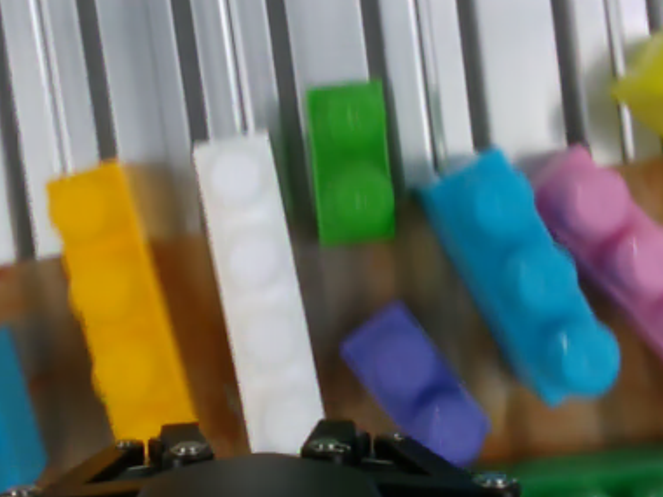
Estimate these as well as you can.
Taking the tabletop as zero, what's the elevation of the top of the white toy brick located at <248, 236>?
Its top is 3.8 centimeters up.
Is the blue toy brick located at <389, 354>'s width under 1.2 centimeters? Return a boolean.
False
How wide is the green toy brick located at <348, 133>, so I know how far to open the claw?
About 2.9 centimeters, judging by the image.
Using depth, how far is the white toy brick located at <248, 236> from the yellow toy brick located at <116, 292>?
roughly 5.5 centimeters
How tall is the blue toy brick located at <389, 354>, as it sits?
I'd say 4.0 centimeters.
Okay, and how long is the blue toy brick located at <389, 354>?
Looks like 6.5 centimeters.
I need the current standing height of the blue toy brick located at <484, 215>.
Its top is 6.2 centimeters up.
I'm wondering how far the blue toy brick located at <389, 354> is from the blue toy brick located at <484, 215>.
Somewhere around 6.5 centimeters.
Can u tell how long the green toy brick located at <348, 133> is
I'd put the green toy brick located at <348, 133> at 6.1 centimeters.
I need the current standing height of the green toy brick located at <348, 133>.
I'd say 4.1 centimeters.
